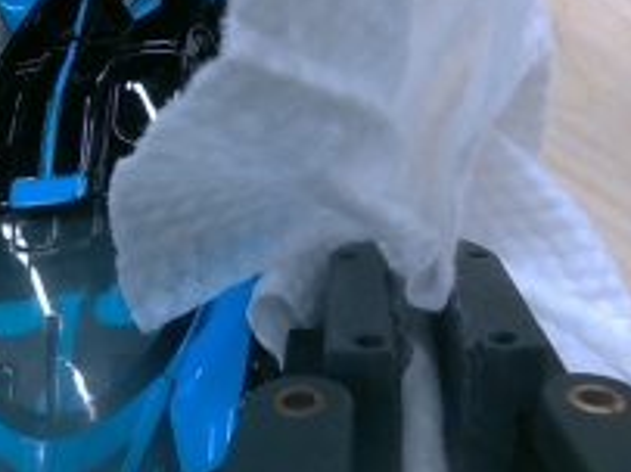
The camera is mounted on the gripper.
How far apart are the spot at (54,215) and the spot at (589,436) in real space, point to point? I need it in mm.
Roughly 80 mm.
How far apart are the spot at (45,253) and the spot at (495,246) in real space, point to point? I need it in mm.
Roughly 67 mm.
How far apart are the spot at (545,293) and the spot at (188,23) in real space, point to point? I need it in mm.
Roughly 70 mm.
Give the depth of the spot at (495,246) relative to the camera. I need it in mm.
Roughly 98 mm from the viewpoint.
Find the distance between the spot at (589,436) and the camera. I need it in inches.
Around 2.3 in.
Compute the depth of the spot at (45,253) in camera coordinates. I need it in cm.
Its depth is about 10.2 cm.
